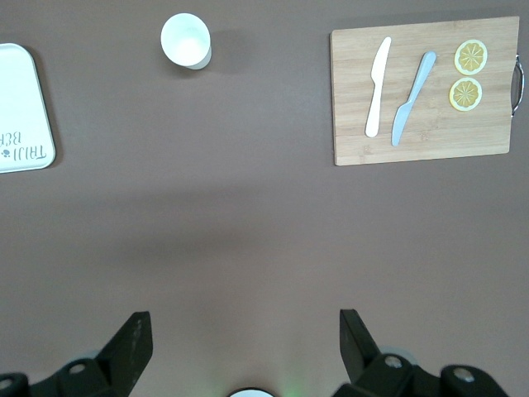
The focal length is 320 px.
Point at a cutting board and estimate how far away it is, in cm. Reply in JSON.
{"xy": [440, 131], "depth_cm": 59.4}
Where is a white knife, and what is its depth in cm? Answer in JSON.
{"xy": [381, 58], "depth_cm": 56.5}
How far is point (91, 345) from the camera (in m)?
0.677
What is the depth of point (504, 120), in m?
0.592
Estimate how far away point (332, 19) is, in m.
0.562
